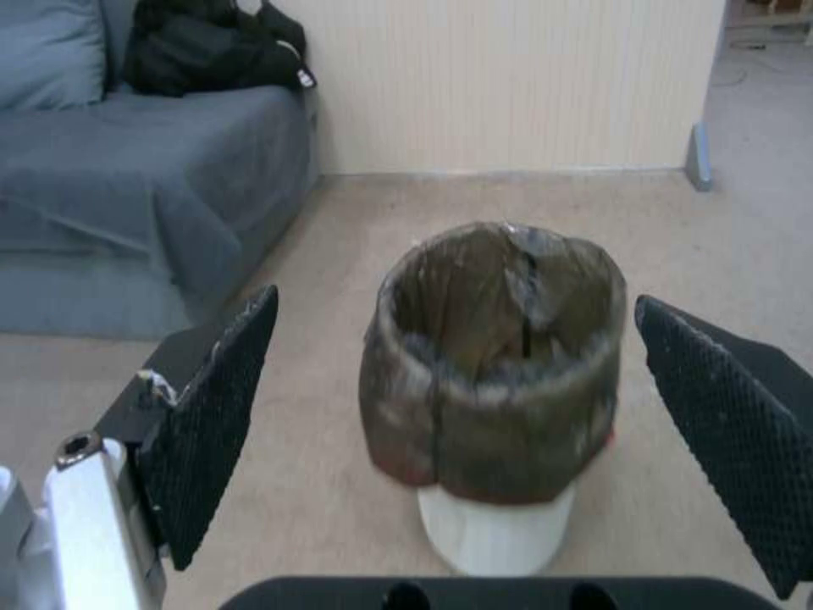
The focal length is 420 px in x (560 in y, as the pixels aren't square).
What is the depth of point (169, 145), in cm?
79.7
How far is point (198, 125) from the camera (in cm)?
88.6
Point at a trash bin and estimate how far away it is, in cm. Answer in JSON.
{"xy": [495, 386], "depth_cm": 32.9}
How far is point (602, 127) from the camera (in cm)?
125.8
